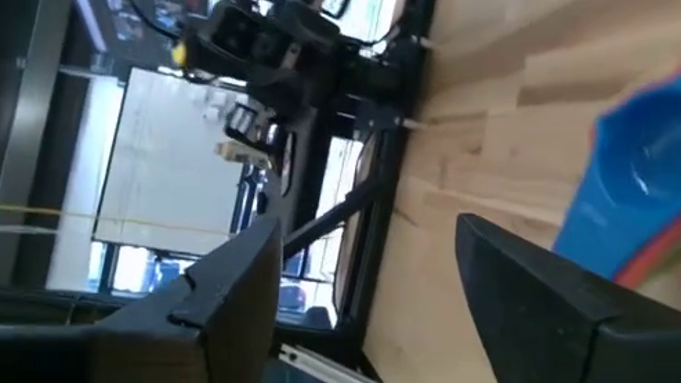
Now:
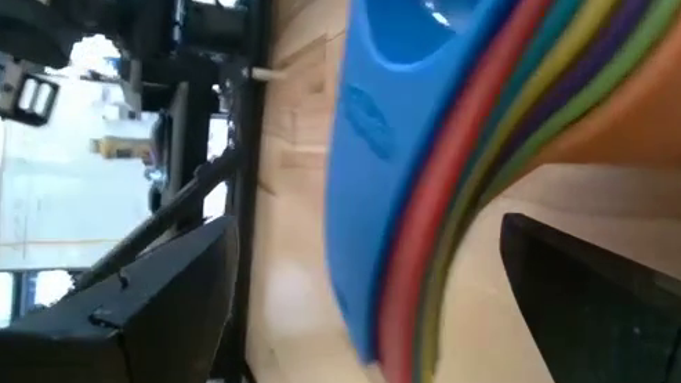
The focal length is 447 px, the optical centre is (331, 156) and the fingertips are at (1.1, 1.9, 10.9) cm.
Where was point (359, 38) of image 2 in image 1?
[597, 185]
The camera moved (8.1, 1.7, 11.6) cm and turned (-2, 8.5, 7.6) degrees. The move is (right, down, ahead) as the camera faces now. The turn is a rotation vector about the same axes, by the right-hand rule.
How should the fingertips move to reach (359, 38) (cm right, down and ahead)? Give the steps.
Match in image 1: (597, 185)
Lens distortion: small
Without the rotation = (597, 185) rotated by (2, -8.5, -7.6) degrees = (514, 139)
Parallax in x = 514 - 359 = 155 px
Pixels from centre = 514 - 331 = 183 px
Depth = (focal length × move right - pixels from centre × move ahead) / parallax = (447 × 8.1 - 183 × 11.6) / 155 = (3620.7 - 2122.8) / 155 = 1497.9 / 155 = 9.7 cm
Right of the camera = (x - centre x) × depth / focal length = (359 - 331) × 9.7 / 447 = 0.6 cm
Down from the camera = (y - centre y) × depth / focal length = (38 - 156) × 9.7 / 447 = -2.6 cm
From the fingertips = (right, down, depth) - fingertips = (0.6, -2.6, 9.7) - (1.1, 1.9, 10.9) = (-0.5, -4.5, -1.2) cm
Between the fingers? no
